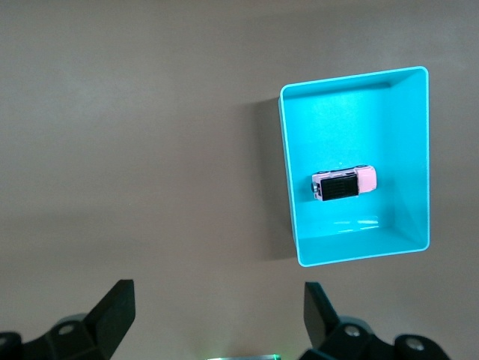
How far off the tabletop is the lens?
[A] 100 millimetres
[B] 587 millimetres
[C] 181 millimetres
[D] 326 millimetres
B
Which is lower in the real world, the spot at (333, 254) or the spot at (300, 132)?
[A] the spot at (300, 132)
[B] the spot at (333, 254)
A
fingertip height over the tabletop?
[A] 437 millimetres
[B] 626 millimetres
A
